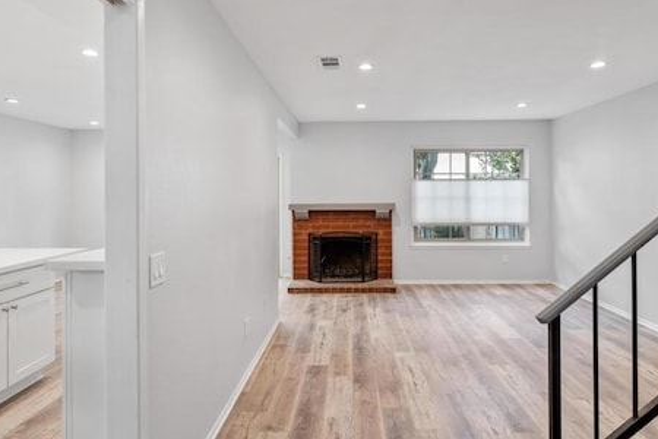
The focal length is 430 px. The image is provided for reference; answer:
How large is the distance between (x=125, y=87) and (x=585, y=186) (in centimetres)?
554

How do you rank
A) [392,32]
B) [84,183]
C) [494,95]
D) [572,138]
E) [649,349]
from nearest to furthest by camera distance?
1. [392,32]
2. [649,349]
3. [494,95]
4. [572,138]
5. [84,183]

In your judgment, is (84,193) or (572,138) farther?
(84,193)

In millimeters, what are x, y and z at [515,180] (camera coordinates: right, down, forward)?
(2837, -598, 6376)

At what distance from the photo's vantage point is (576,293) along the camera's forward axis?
1.62 meters

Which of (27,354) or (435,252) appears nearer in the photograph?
(27,354)

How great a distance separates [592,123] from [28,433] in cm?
608

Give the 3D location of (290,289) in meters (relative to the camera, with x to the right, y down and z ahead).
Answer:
(-0.52, 0.94, 6.04)

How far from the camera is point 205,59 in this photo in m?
2.28

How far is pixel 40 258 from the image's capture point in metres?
3.09

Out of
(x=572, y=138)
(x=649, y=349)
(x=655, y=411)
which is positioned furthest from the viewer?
(x=572, y=138)

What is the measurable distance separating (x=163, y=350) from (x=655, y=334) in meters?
4.52

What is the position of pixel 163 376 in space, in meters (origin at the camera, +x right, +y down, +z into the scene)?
(-0.68, 0.64, 1.83)

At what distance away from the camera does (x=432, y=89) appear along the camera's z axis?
4.42m

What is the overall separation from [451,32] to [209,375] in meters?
2.60

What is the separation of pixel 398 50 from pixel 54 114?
4.80m

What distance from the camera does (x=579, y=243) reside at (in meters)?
5.57

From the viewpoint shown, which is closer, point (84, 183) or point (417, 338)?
point (417, 338)

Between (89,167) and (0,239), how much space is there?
5.43 ft

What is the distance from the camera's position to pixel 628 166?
448cm

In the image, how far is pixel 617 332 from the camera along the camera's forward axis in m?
4.21

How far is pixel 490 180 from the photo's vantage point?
641 centimetres

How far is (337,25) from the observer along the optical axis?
8.76 feet
